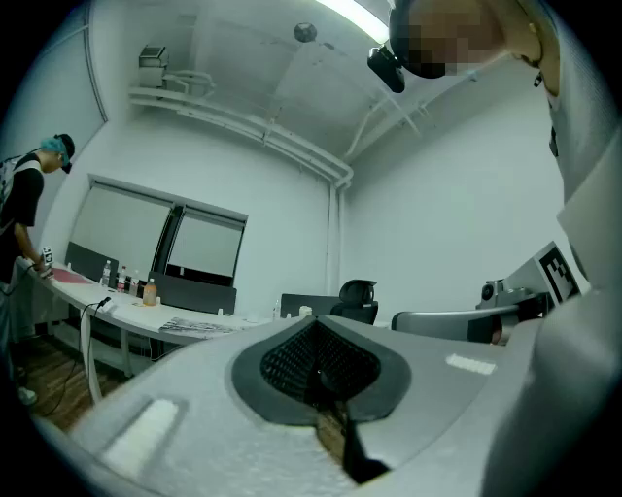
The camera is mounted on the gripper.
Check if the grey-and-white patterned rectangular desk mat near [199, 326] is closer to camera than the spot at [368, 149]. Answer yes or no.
yes
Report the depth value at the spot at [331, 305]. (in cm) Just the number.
165.2
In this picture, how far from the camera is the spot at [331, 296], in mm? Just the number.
1676
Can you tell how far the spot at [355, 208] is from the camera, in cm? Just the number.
210.7
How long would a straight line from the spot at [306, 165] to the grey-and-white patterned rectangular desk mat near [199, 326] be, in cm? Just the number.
212.8
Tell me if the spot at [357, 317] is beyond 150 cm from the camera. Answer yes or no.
no
